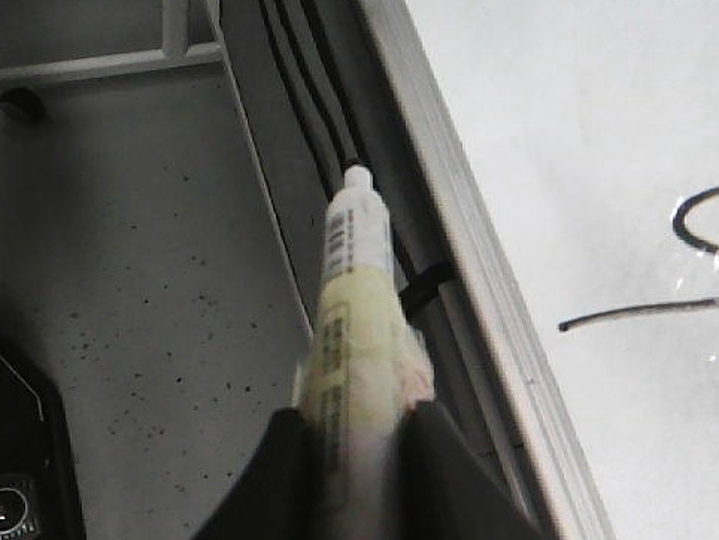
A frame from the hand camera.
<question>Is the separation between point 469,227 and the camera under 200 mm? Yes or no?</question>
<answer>No.</answer>
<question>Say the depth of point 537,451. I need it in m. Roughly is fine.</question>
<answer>0.29 m.</answer>
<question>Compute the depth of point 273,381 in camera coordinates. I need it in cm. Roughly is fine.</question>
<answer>110 cm.</answer>
